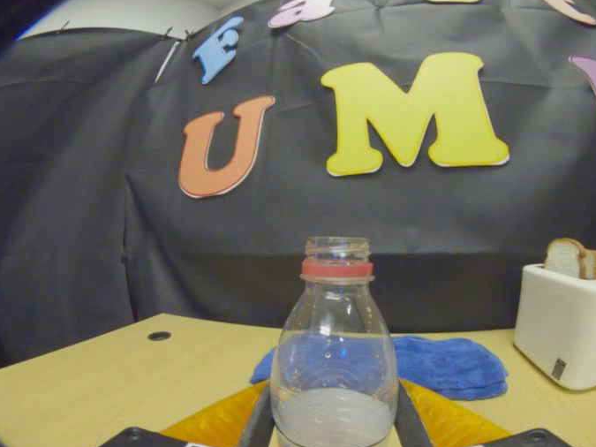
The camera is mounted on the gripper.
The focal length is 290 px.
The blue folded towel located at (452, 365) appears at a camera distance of 11.9in.
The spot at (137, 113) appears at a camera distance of 46.2in.
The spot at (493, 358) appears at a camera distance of 11.7in.
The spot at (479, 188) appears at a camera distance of 17.8in.
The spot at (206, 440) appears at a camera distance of 2.8in.
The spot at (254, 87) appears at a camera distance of 31.8in.
